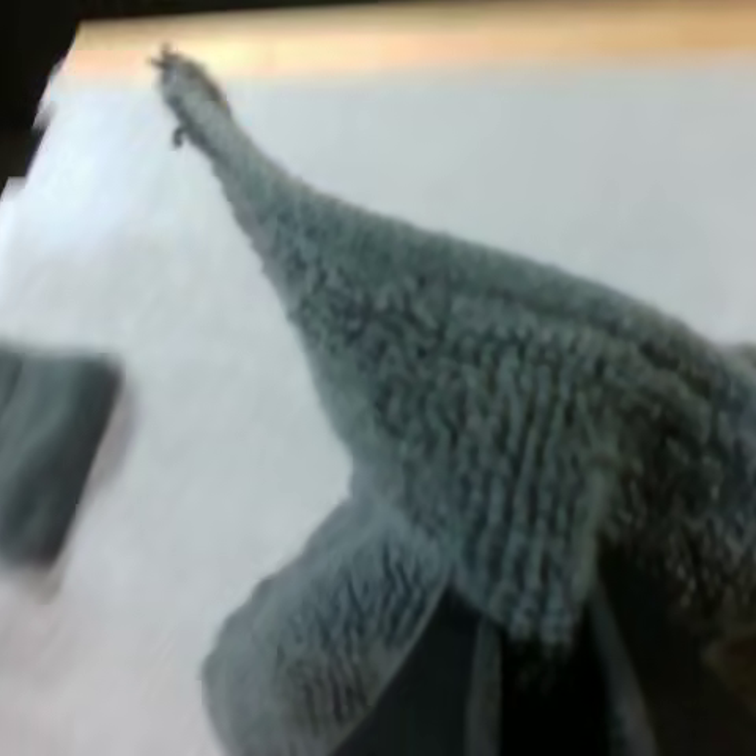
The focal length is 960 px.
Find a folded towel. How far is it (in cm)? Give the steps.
Position in the image: (38, 449)
Edges: (29, 564), (50, 352)
Span in pixels = sqrt((50 - 29)^2 + (564 - 352)^2) = 213 px
True span ≈ 14.6 cm
Distance from the camera = focal length * true span / span in pixels = 960 * 14.6 / 213 = 65.8 cm
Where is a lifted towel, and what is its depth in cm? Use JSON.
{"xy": [575, 459], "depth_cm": 10.3}
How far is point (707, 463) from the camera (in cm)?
11.5
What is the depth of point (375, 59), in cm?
66.6
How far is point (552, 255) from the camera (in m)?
0.56
